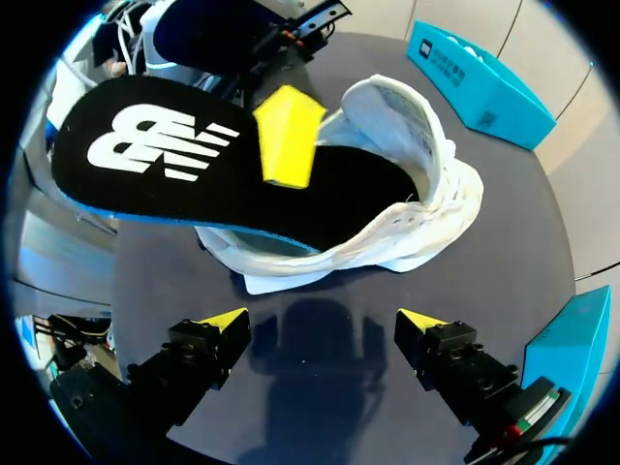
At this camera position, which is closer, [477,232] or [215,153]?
[215,153]

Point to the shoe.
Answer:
(434,219)

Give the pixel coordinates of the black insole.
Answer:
(146, 161)

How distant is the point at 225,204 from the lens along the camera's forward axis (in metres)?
0.065

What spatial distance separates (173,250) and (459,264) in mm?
349

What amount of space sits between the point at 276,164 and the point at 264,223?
23 mm

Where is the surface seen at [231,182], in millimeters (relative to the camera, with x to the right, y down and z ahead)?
(-34, -20, 67)

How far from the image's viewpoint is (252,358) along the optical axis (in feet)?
0.562

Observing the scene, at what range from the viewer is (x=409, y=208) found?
100mm

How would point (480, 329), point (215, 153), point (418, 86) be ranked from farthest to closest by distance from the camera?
1. point (418, 86)
2. point (480, 329)
3. point (215, 153)

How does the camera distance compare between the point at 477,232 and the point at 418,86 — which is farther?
the point at 418,86

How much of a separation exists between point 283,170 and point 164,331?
247 mm

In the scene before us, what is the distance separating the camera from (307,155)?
0.246 feet

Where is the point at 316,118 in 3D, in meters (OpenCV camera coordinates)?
(-0.003, -0.049, 0.074)

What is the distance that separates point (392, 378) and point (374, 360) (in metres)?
0.032

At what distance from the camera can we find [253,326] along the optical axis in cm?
18.2

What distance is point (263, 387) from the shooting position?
0.161 m

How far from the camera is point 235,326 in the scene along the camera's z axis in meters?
0.087

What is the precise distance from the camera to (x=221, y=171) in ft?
0.209
